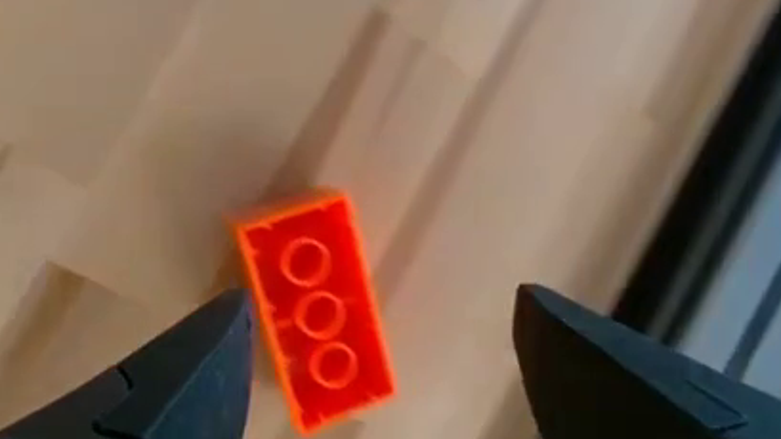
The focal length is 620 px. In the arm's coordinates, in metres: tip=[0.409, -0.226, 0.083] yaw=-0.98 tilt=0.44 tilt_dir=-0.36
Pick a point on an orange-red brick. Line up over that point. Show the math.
Orange-red brick: at (317, 334)
Where the gripper would land: (287, 249)
Offset right in the picture: about 0.009 m
Offset up in the picture: about -0.025 m
Picture right, in the arm's axes = (cos(yaw), sin(yaw)) = (cos(-0.98), sin(-0.98)) = (0.557, -0.830)
Picture up, in the arm's axes = (-sin(yaw), cos(yaw)) = (0.830, 0.557)
Move = offset right * picture right + offset up * picture up = 0.009 * (0.557, -0.830) + (-0.025) * (0.830, 0.557) = (-0.016, -0.021) m
Goal = tip + move = (0.409, -0.226) + (-0.016, -0.021) = (0.393, -0.247) m
Distance to move = sqrt((-0.016)^2 + (-0.021)^2) = 0.026 m
Already lined up (within 0.02 m)? 0.026 >= 0.02, so no
